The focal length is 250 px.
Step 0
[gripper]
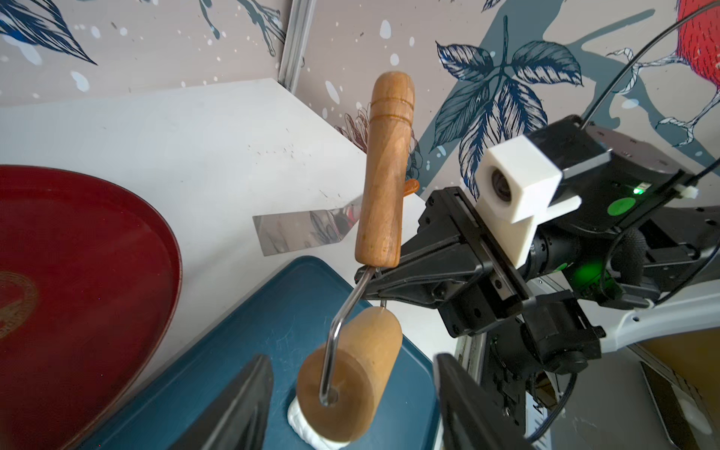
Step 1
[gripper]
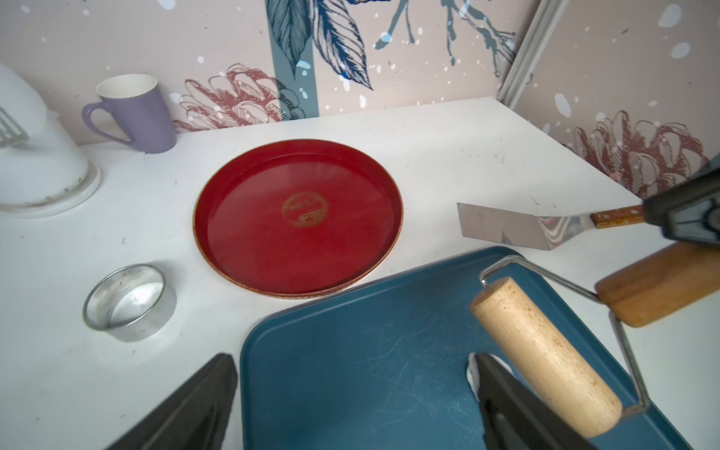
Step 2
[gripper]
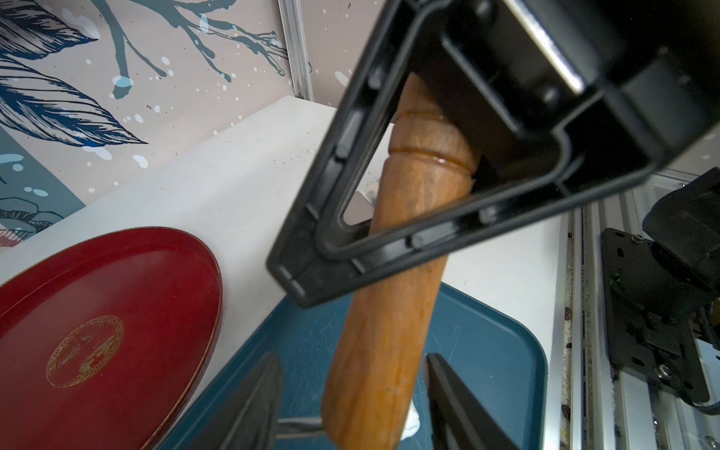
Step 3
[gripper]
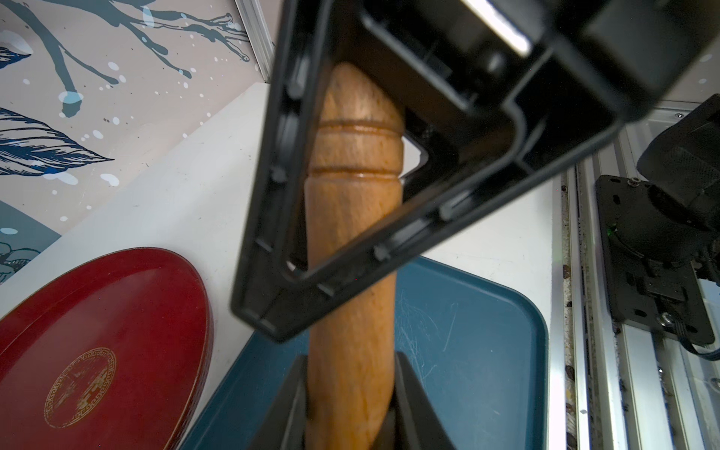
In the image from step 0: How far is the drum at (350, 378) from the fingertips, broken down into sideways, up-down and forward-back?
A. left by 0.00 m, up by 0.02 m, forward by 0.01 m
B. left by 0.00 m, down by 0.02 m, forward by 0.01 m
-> B. left by 0.00 m, down by 0.02 m, forward by 0.01 m
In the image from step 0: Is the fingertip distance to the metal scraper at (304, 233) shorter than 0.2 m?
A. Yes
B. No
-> B. No
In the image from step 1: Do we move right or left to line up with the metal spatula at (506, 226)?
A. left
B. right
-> B. right
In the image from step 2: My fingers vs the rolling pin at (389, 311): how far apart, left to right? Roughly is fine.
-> Right by 0.01 m.
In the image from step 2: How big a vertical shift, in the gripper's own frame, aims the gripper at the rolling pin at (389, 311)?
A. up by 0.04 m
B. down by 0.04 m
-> A. up by 0.04 m
